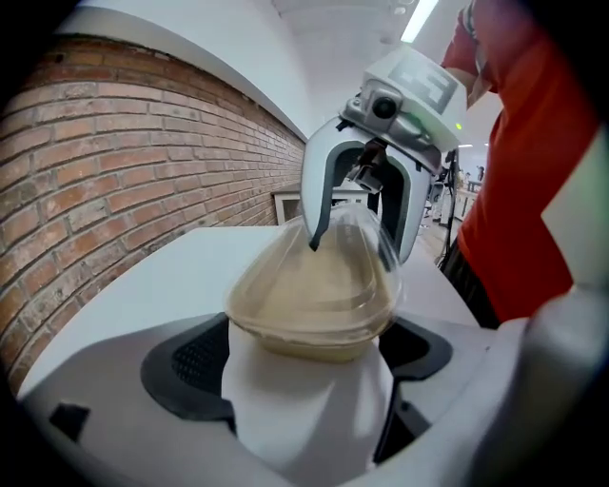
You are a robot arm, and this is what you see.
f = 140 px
farther from viewpoint pixel <296, 139> vs pixel <402, 247>: pixel <296, 139>
farther from viewpoint pixel <404, 232> vs pixel <367, 186>: pixel <367, 186>
sensor-to-pixel <408, 229> distance (centimetres): 11.3
distance from camera to pixel <433, 310> (centimetres): 12.2
sensor-to-pixel <345, 142> distance (centimetres): 11.3
point-to-point distance pixel <404, 232>–pixel <345, 142> (centimetres): 9.8
